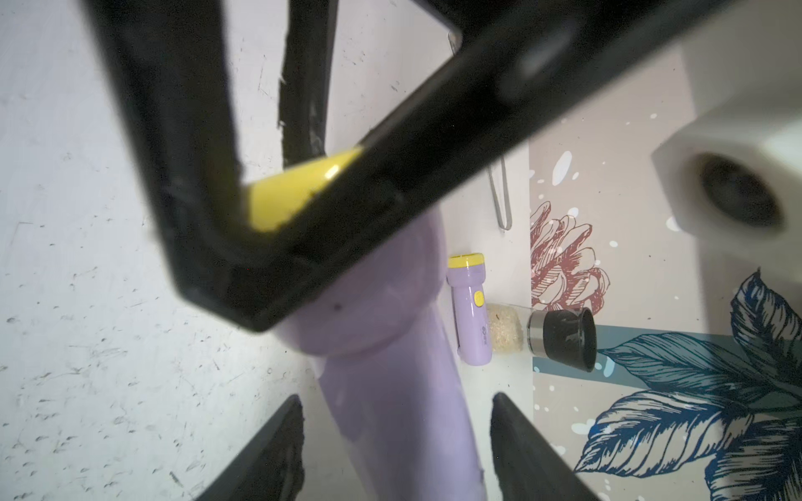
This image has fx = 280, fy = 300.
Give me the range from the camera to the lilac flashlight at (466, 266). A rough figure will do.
31 cm.
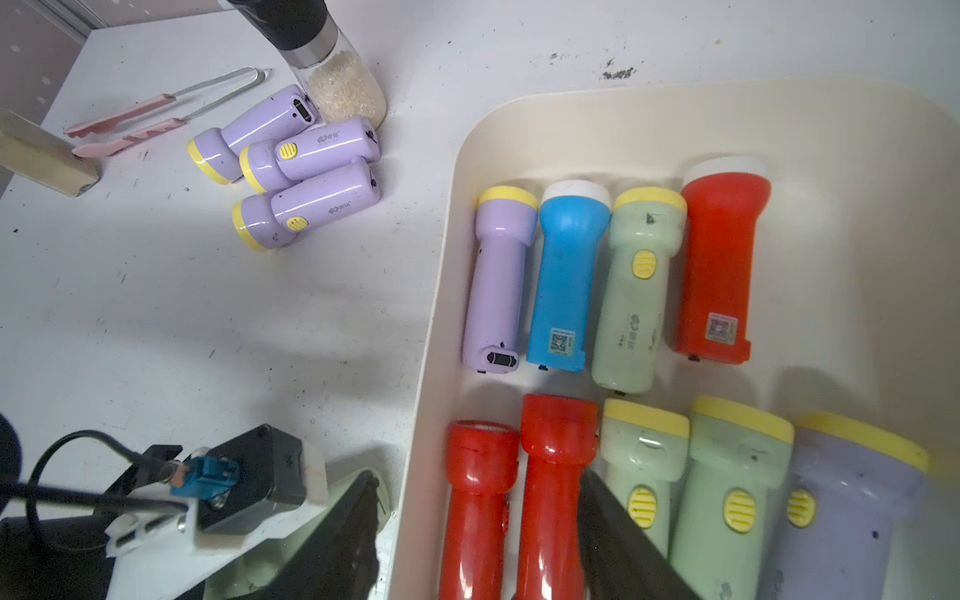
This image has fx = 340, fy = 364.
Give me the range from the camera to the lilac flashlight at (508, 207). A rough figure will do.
23 cm.
